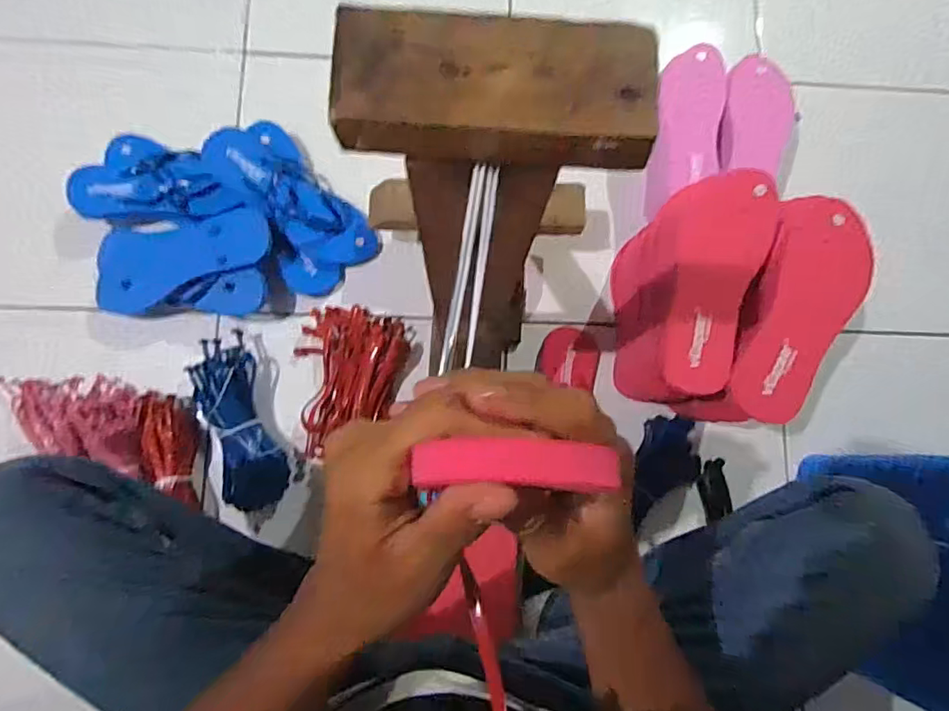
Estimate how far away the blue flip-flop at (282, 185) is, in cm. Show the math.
Opposite edges: (231, 128), (359, 265)
Actual span ≈ 25.7 cm
Apparent span = √((359 − 231)² + (265 − 128)²) = 187 px
Focal length ≈ 540 px
Depth = focal length × actual span / apparent span = 540 × 25.7 / 187 = 74.2 cm
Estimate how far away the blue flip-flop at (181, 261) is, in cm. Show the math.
Opposite edges: (97, 254), (270, 250)
Actual span ≈ 22.7 cm
Apparent span = √((270 − 97)² + (254 − 250)²) = 173 px
Depth = focal length × actual span / apparent span = 540 × 22.7 / 173 = 70.9 cm
